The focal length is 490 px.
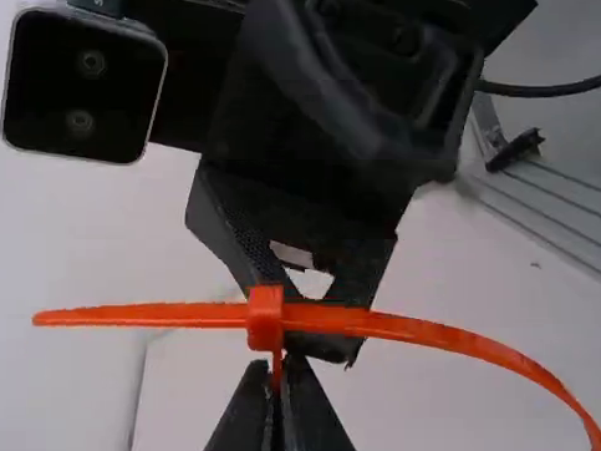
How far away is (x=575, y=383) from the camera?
0.507 m

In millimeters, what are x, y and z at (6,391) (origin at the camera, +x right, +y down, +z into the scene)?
(-359, 203, 580)

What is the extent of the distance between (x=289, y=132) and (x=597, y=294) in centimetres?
57.2

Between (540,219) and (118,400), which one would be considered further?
(118,400)

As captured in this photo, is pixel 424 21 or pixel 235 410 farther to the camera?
pixel 424 21

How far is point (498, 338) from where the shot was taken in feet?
1.961

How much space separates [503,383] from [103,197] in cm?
67.5

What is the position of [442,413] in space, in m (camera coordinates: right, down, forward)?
(0.155, 0.206, 0.550)

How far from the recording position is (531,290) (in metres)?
0.634

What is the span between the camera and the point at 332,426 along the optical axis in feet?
0.219

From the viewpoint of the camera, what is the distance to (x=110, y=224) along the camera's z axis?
2.820 ft

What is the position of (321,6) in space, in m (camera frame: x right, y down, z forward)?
(0.005, -0.056, 0.122)

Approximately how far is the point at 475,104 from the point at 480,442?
58.5cm

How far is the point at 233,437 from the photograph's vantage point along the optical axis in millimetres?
64

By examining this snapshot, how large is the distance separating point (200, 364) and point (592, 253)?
0.616 m

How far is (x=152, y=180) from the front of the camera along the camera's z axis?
0.842 meters

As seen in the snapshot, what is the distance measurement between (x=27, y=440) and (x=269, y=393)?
0.635 metres

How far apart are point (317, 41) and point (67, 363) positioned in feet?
2.475

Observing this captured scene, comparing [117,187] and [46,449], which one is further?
[117,187]

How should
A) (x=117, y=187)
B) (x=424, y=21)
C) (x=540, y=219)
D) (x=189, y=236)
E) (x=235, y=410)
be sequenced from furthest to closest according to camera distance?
(x=189, y=236), (x=117, y=187), (x=540, y=219), (x=424, y=21), (x=235, y=410)

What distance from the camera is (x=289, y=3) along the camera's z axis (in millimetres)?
111

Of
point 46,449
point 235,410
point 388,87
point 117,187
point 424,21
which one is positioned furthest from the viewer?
point 117,187

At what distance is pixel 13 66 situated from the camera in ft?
0.405
